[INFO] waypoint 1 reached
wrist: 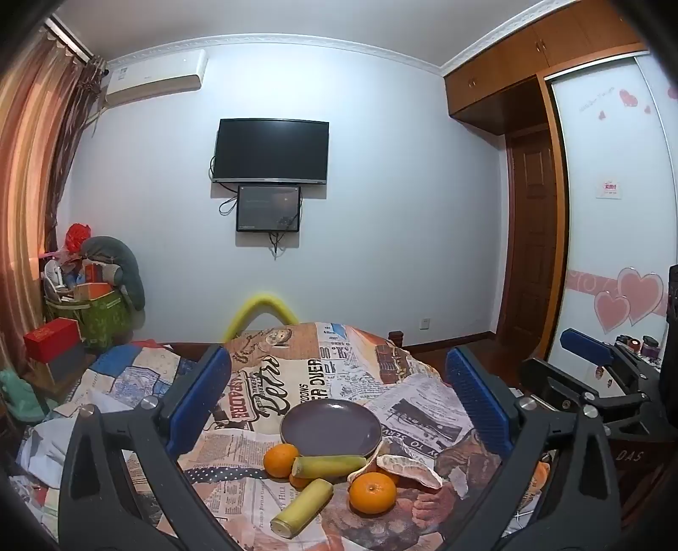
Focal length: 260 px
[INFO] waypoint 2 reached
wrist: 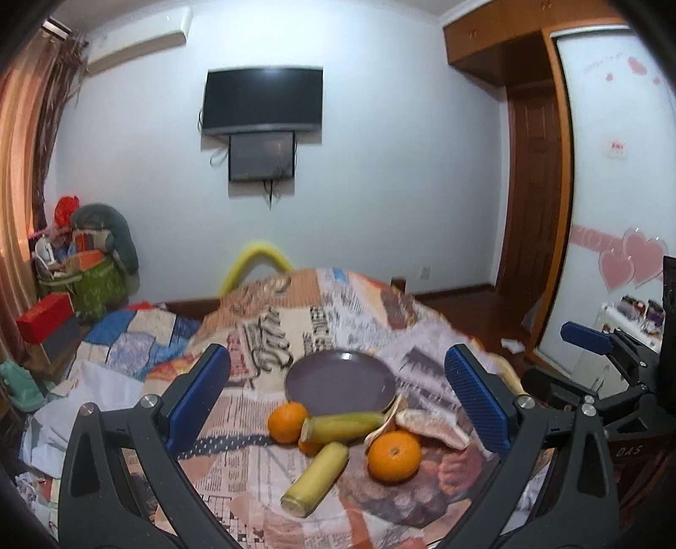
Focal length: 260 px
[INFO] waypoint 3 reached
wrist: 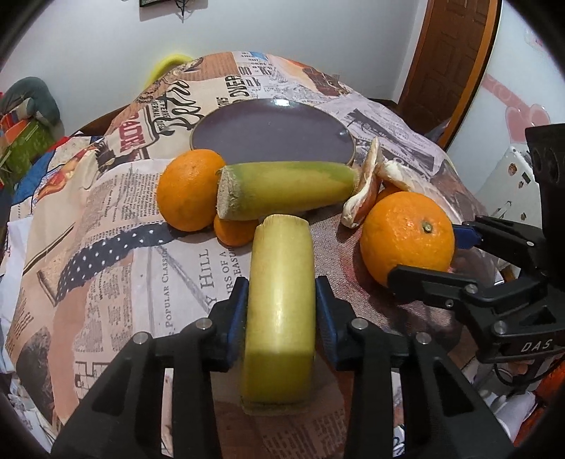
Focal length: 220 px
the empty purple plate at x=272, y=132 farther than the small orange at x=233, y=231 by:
0.11 metres
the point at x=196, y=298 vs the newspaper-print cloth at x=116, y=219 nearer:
The point at x=196, y=298
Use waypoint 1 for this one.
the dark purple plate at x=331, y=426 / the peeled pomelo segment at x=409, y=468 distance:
0.20 metres
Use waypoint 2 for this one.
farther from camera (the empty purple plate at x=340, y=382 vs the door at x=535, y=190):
The door
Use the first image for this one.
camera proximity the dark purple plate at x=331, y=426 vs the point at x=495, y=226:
The dark purple plate at x=331, y=426
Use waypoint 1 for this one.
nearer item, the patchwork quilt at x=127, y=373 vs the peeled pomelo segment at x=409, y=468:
The peeled pomelo segment
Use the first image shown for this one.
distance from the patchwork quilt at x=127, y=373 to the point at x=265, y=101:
1.76 metres
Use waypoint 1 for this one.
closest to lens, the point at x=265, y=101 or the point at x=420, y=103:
The point at x=265, y=101
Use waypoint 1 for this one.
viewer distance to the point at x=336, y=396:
0.60 metres
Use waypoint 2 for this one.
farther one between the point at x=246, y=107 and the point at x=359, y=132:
The point at x=359, y=132
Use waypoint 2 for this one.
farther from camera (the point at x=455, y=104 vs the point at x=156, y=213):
The point at x=455, y=104
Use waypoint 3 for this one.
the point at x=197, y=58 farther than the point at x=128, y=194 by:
0.81 metres
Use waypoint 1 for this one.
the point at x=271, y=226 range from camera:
1.53 metres
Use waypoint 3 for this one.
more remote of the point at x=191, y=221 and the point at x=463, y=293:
The point at x=191, y=221
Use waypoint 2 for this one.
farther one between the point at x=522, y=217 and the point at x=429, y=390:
The point at x=522, y=217
